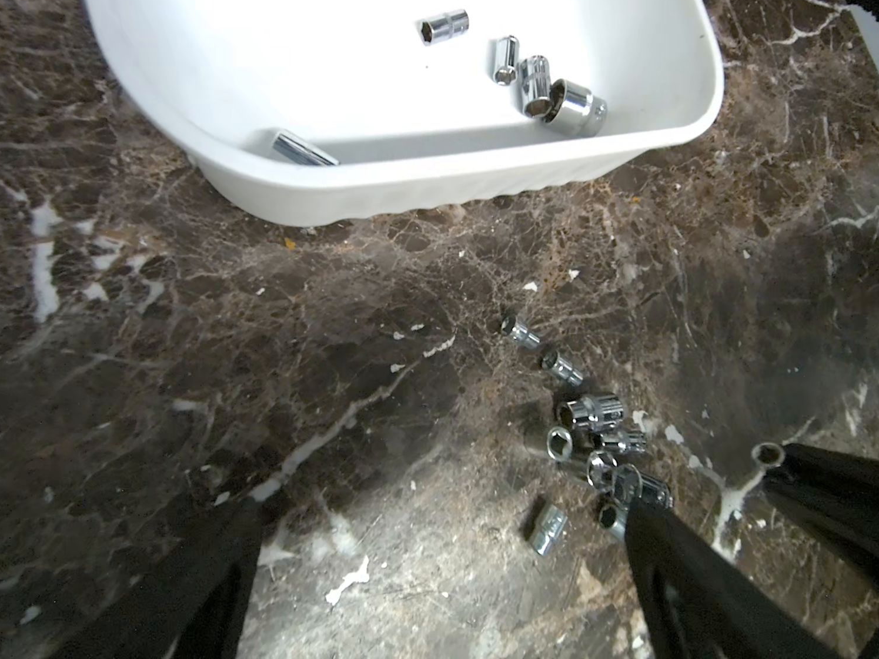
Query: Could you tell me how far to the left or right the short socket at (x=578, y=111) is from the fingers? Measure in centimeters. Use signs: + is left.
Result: -6.7
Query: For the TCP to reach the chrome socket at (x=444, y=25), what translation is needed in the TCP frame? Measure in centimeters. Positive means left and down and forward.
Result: (0.2, -11.3, 17.8)
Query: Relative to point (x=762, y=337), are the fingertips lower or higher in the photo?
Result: lower
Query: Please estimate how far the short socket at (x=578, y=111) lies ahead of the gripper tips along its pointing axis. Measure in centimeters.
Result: 16.1
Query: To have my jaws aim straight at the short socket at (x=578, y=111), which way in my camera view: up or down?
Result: up
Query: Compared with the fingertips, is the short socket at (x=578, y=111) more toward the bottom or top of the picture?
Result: top
